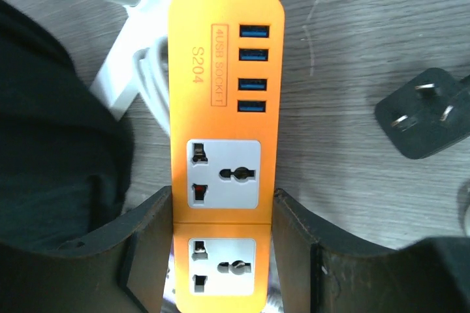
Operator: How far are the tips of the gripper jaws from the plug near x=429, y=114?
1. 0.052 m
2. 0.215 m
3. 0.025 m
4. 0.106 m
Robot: 4
